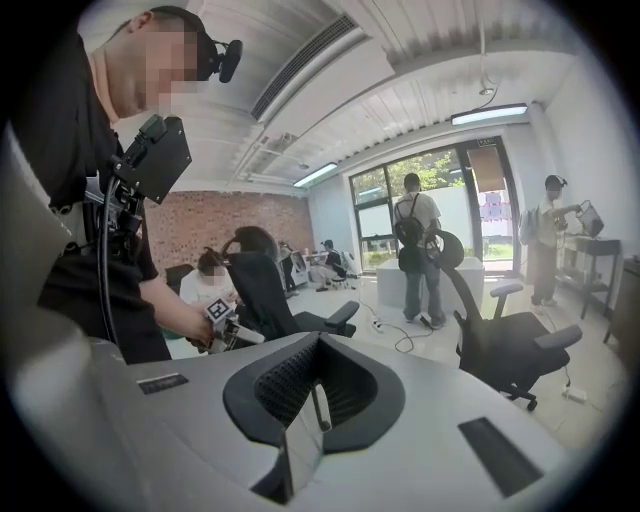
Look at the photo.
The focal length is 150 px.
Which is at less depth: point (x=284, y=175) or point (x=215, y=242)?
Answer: point (x=215, y=242)
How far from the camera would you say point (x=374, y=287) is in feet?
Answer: 13.6 feet
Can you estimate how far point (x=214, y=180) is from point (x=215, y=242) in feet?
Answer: 6.4 feet
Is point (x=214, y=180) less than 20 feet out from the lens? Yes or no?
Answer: yes
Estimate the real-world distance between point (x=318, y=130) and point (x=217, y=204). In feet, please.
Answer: 11.2 feet
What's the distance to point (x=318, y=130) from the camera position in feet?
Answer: 9.8 feet
